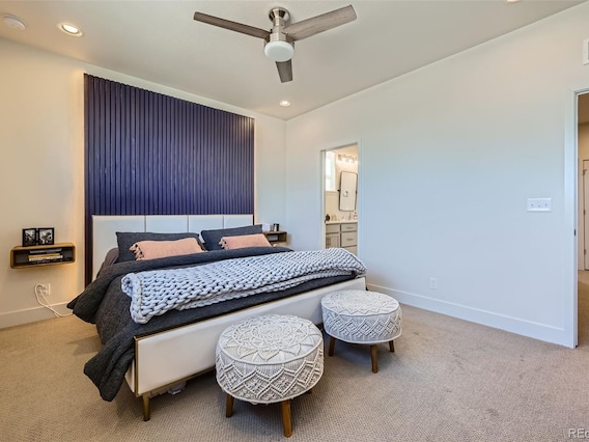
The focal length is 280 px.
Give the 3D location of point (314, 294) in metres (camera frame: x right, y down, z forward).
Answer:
(0.17, 0.60, 2.24)

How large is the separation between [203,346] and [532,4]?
352 cm

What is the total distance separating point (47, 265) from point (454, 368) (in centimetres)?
381

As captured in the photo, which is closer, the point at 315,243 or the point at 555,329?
the point at 555,329

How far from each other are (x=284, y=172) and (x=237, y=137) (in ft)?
3.47

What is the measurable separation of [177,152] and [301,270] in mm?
2627

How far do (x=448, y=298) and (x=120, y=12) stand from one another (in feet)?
13.4

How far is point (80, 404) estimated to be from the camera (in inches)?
64.6

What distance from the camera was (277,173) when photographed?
16.1 feet

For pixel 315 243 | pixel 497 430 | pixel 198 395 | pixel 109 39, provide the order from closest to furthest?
pixel 497 430
pixel 198 395
pixel 109 39
pixel 315 243

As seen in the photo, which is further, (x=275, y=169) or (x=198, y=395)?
(x=275, y=169)

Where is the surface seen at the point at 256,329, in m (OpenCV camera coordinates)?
(-0.22, 0.63, 1.61)

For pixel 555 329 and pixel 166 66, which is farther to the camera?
pixel 166 66

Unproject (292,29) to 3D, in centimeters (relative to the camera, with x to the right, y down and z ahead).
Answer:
(-1, -144, 207)

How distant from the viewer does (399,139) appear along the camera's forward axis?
3.37m

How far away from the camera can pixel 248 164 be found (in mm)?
4475

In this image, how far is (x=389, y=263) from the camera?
3.50 meters

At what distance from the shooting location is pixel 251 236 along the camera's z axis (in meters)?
3.57

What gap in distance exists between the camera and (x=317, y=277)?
2.30 m

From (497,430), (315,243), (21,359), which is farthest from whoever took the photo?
(315,243)

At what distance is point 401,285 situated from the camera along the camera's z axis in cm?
338

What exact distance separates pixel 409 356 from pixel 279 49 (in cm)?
257

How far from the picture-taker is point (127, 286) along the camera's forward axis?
5.57 ft
